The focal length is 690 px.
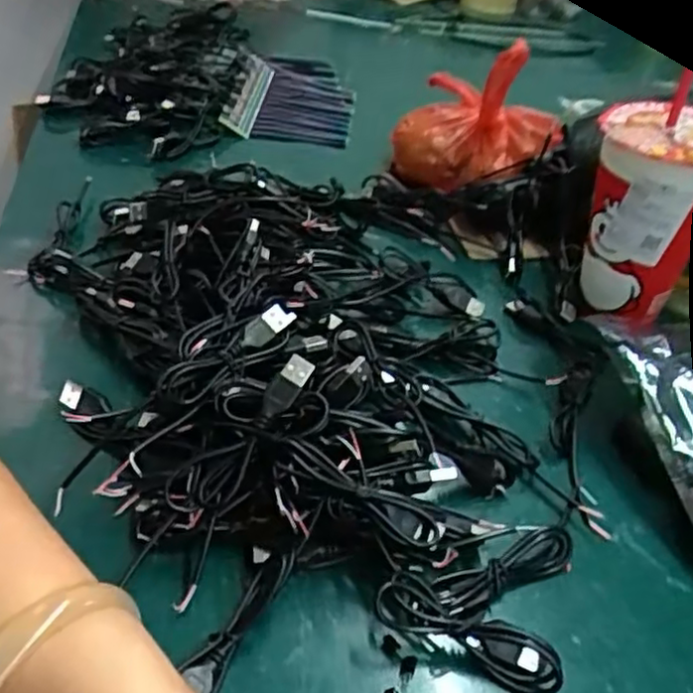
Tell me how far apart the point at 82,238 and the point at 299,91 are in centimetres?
41.1

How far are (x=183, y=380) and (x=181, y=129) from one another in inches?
16.22

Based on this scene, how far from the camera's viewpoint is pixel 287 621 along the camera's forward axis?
0.972ft

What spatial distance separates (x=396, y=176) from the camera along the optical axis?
25.11 inches

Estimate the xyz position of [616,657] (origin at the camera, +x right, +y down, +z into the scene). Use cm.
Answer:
(11.8, 13.6, 30.3)

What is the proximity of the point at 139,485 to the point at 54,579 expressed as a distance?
121 millimetres

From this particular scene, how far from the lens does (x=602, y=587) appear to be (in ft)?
1.079

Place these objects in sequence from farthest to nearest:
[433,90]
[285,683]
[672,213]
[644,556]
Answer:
1. [433,90]
2. [672,213]
3. [644,556]
4. [285,683]

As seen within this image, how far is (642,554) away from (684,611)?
31mm

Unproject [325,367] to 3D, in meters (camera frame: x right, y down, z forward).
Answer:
(-0.011, 0.011, 0.356)

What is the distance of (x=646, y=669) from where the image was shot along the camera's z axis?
0.299 meters

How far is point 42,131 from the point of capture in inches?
26.40

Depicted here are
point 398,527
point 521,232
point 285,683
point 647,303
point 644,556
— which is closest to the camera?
point 285,683

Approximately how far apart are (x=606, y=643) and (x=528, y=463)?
3.93 inches

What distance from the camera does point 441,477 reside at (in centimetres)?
33.3

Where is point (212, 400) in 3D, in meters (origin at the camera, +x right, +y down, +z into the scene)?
(-0.064, 0.026, 0.334)

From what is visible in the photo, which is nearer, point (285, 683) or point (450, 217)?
point (285, 683)

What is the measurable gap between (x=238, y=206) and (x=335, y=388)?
7.74 inches

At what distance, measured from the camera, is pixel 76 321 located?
1.431 ft

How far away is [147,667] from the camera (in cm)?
19.0

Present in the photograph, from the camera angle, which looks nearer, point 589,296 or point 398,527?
point 398,527

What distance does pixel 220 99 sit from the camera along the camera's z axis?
27.82 inches

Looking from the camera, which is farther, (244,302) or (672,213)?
(672,213)
